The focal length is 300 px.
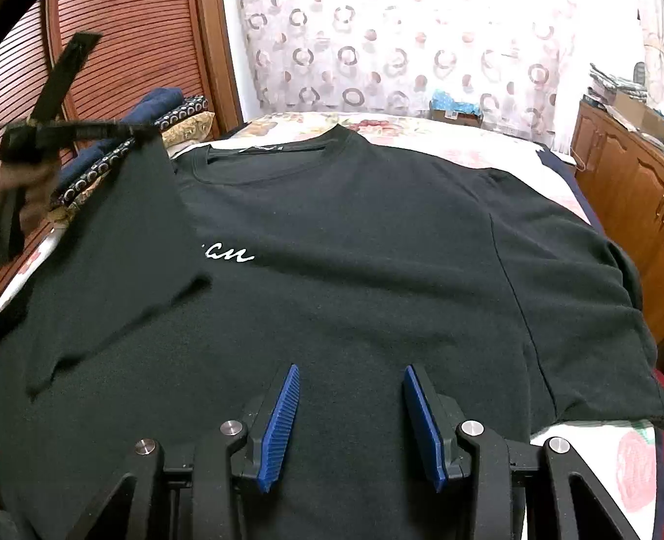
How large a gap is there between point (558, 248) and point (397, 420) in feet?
0.561

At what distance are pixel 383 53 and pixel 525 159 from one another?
48.25 inches

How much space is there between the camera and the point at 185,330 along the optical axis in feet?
0.505

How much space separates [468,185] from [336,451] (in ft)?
0.732

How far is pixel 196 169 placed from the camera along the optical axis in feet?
1.063

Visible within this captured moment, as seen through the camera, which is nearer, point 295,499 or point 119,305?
point 295,499

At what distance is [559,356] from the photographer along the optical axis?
0.119m

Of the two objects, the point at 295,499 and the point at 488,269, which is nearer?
the point at 295,499

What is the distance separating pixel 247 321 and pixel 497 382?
12.8 centimetres

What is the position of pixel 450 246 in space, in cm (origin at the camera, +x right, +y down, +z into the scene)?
(7.5, -1.6, 18.2)

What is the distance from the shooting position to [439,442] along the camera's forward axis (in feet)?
0.223

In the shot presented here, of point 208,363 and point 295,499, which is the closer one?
point 295,499

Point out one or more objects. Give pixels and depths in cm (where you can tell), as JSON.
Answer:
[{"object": "bed", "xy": [451, 133], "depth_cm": 108.2}, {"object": "cardboard box", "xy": [641, 108]}, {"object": "black shirt", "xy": [353, 265], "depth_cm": 17.3}]

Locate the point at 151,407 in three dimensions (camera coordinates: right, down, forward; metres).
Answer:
(-0.092, 0.066, 0.121)

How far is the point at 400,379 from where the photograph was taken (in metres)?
0.124

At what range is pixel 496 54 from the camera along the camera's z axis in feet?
4.181

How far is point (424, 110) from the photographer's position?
1.721 metres

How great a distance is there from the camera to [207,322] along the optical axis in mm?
157
